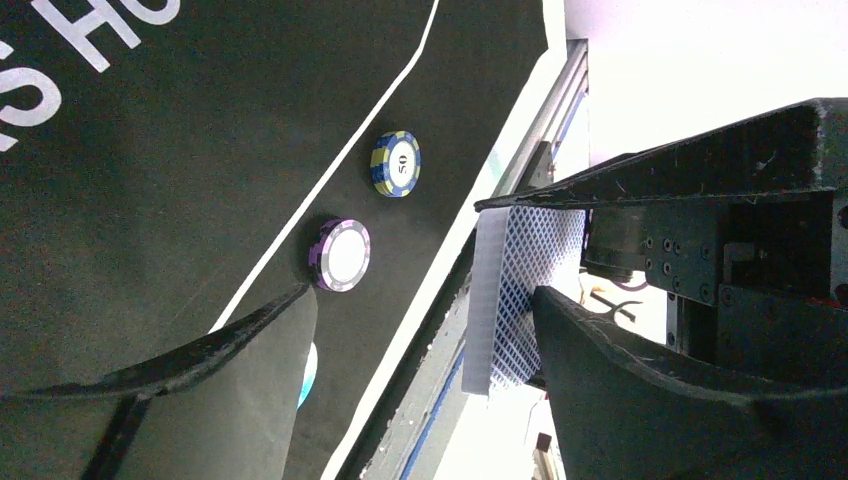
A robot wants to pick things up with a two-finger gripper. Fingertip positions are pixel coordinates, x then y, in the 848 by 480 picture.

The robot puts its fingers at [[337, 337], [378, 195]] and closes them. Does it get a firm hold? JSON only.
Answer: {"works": false, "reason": "slips"}

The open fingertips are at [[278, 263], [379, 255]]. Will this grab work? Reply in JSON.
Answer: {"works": true}

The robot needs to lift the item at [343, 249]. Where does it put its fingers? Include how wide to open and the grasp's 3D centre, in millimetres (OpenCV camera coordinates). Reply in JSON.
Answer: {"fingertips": [[323, 308], [350, 199]], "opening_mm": 62, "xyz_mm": [-50, 7, 236]}

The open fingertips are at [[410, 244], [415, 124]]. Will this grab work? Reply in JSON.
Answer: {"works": false, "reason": "slips"}

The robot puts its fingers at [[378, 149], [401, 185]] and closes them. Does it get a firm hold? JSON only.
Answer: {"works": false, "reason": "too_narrow"}

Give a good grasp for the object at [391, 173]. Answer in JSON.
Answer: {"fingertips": [[390, 212], [397, 114]]}

